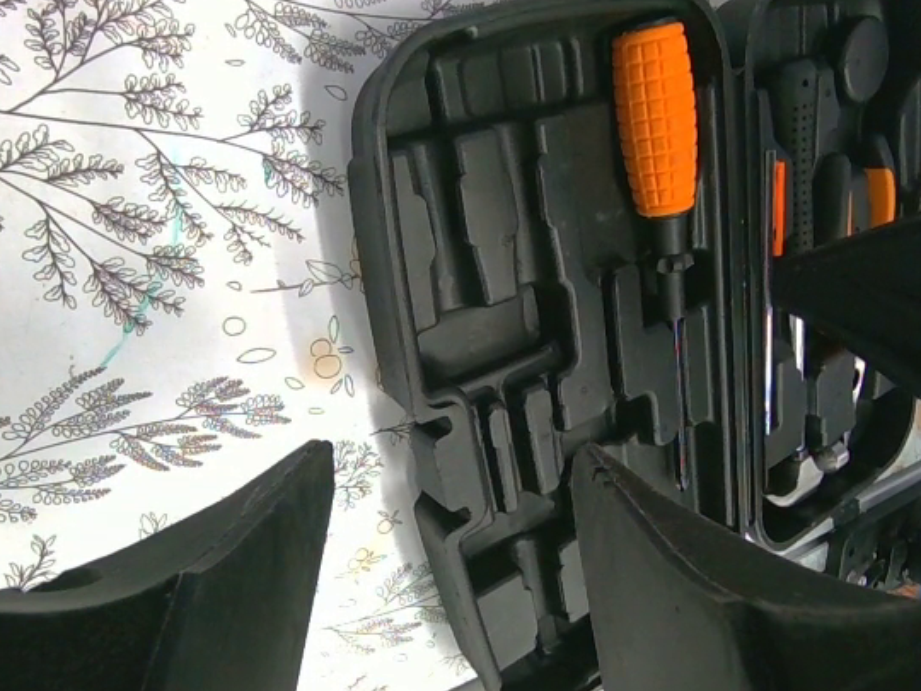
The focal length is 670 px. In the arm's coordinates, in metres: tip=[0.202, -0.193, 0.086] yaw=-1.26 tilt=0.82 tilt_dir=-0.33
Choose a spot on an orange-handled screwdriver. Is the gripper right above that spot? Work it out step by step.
Orange-handled screwdriver: pixel (654, 77)
Where the gripper would land: (321, 380)
Error right in the picture ≈ 0.106 m
Error up in the picture ≈ 0.096 m
Picture right, in the arm's axes = (cos(yaw), sin(yaw)) = (cos(-1.26), sin(-1.26)) = (0.306, -0.952)
Picture up, in the arm's axes = (-sin(yaw), cos(yaw)) = (0.952, 0.306)
Move = error right × picture right + error up × picture up = 0.106 × (0.306, -0.952) + 0.096 × (0.952, 0.306) = (0.124, -0.072) m
Goal = tip + move = (0.202, -0.193) + (0.124, -0.072) = (0.326, -0.265) m
Distance to move = √(0.124² + (-0.072)²) = 0.143 m
Lined up (within 0.02 m)? 0.143 ≥ 0.02, so no
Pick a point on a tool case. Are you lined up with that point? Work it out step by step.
Tool case: pixel (524, 342)
Where the gripper would land: (321, 380)
Error right in the picture ≈ 0.072 m
Error up in the picture ≈ 0.007 m
Picture right, in the arm's axes = (cos(yaw), sin(yaw)) = (cos(-1.26), sin(-1.26)) = (0.306, -0.952)
Picture up, in the arm's axes = (-sin(yaw), cos(yaw)) = (0.952, 0.306)
Move = error right × picture right + error up × picture up = 0.072 × (0.306, -0.952) + 0.007 × (0.952, 0.306) = (0.029, -0.066) m
Goal = tip + move = (0.202, -0.193) + (0.029, -0.066) = (0.231, -0.259) m
Distance to move = √(0.029² + (-0.066)²) = 0.072 m
Lined up (within 0.02 m)? 0.072 ≥ 0.02, so no
